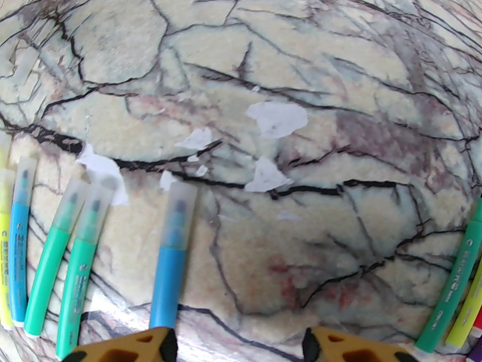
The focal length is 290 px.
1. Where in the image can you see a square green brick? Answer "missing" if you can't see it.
missing
